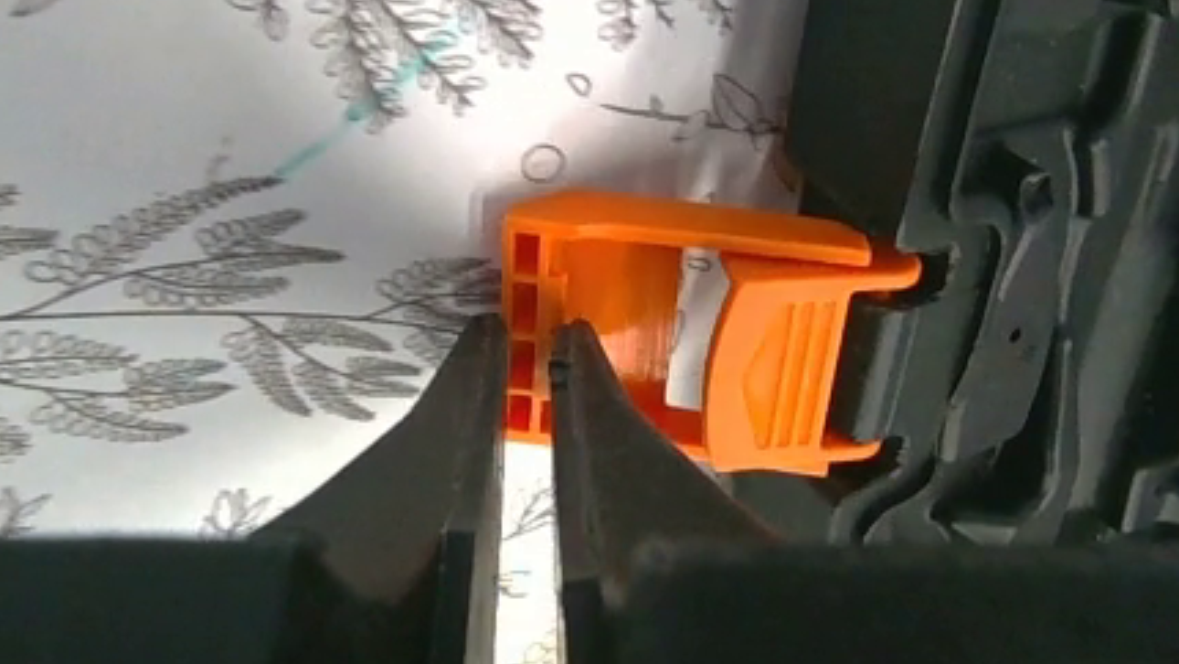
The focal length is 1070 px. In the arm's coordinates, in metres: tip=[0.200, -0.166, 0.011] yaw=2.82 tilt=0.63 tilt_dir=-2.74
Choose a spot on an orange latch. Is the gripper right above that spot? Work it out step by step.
Orange latch: at (725, 330)
Going straight down, the gripper lands at: (511, 324)
Error right in the picture: about 0.018 m
Error up in the picture: about 0.008 m
Picture right, in the arm's axes = (cos(yaw), sin(yaw)) = (cos(2.82), sin(2.82)) = (-0.949, 0.316)
Picture up, in the arm's axes = (-sin(yaw), cos(yaw)) = (-0.316, -0.949)
Move = error right * picture right + error up * picture up = 0.018 * (-0.949, 0.316) + 0.008 * (-0.316, -0.949) = (-0.020, -0.002) m
Goal = tip + move = (0.200, -0.166) + (-0.020, -0.002) = (0.180, -0.168) m
Length of the move = sqrt((-0.020)^2 + (-0.002)^2) = 0.02010 m
Lined up (within 0.02 m)? 0.02010 >= 0.02, so no
